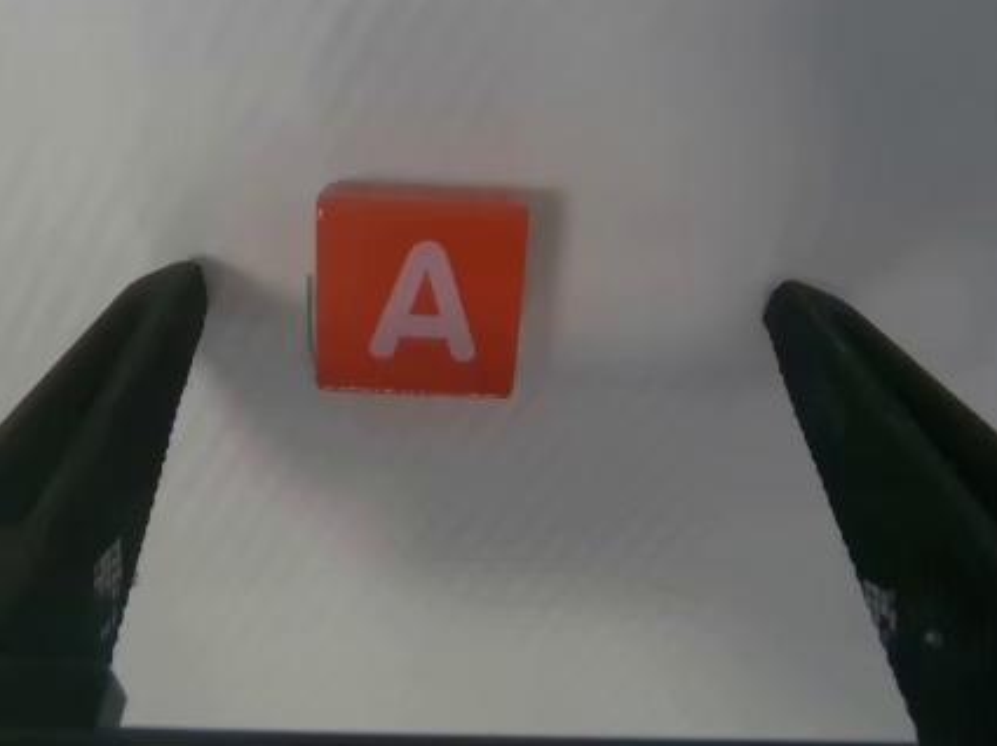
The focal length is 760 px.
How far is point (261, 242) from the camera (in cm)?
12.4
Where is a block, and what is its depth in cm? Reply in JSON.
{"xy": [418, 242], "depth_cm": 10.7}
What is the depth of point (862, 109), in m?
0.117
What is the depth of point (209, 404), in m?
0.133
